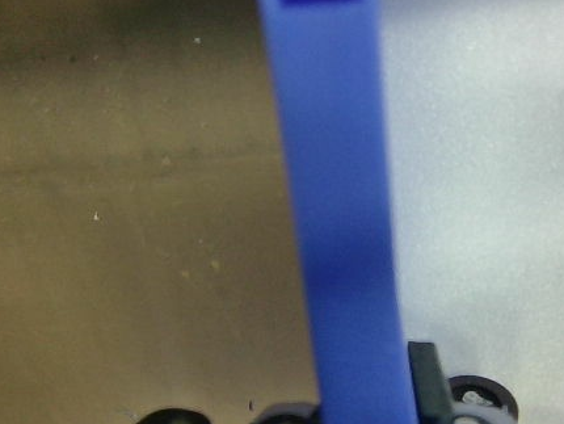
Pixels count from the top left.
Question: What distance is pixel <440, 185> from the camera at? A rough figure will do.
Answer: 24 centimetres

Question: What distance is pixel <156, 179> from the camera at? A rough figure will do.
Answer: 25 centimetres

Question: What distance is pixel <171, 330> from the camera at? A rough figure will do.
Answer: 28 centimetres

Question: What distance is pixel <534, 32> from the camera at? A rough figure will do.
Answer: 21 centimetres

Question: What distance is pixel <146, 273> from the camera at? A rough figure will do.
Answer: 27 centimetres

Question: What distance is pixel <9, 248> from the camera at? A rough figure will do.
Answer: 26 centimetres

